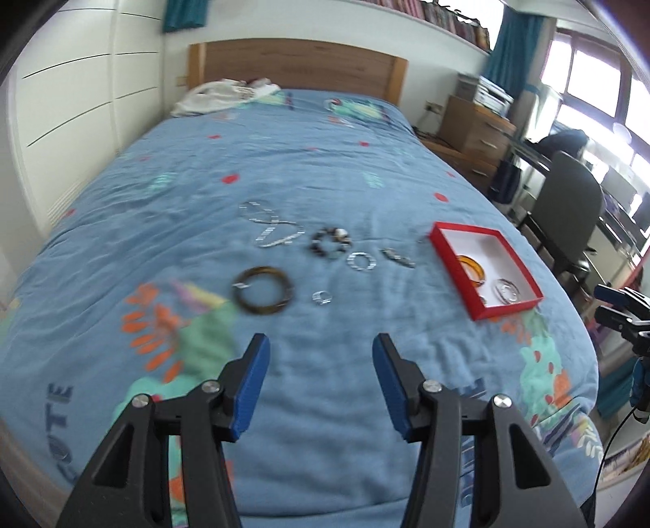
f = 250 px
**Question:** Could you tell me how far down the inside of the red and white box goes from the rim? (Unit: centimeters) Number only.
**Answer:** 3.0

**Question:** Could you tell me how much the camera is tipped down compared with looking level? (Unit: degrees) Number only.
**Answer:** 46

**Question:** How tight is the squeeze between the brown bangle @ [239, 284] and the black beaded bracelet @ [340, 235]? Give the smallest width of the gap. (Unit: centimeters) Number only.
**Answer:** 6.7

